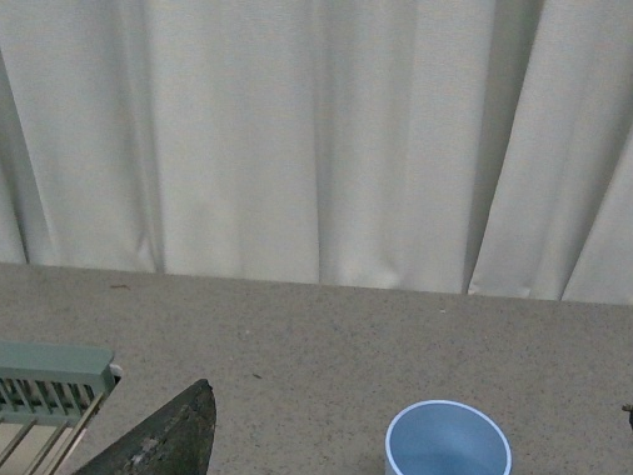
What's the horizontal offset of the blue cup from the tool tip in this view?
[a] 4.6 cm left
[b] 4.6 cm right
-> b
After a 40 cm push forward along its pointing axis, is the end effector still shy of the blue cup?
[a] Yes
[b] No
-> b
In the tool frame, what's the up-or-down component of the offset to the blue cup from the tool axis?
[a] 21.8 cm up
[b] 21.8 cm down
-> b
